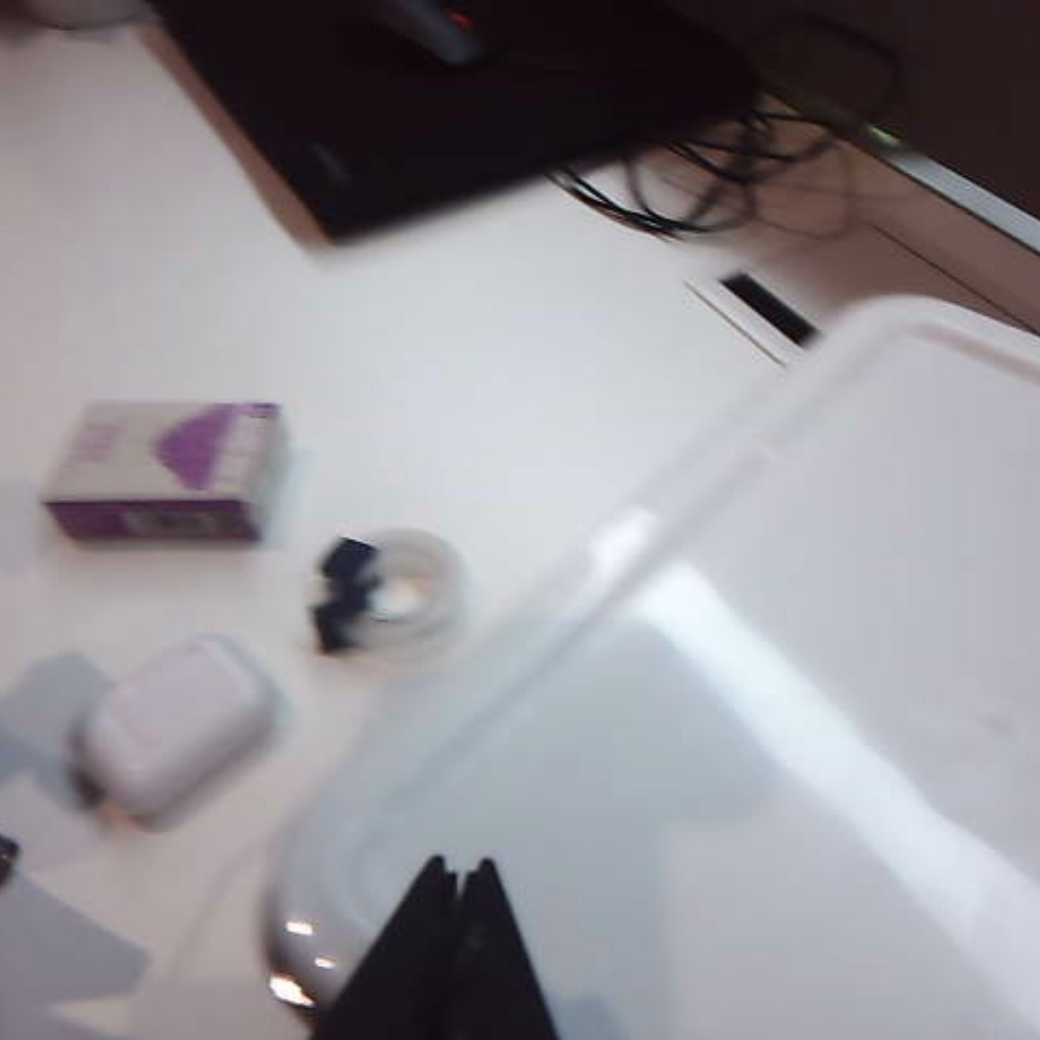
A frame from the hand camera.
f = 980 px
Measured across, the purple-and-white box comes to 5.4 cm.
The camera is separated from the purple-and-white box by 36.4 cm.
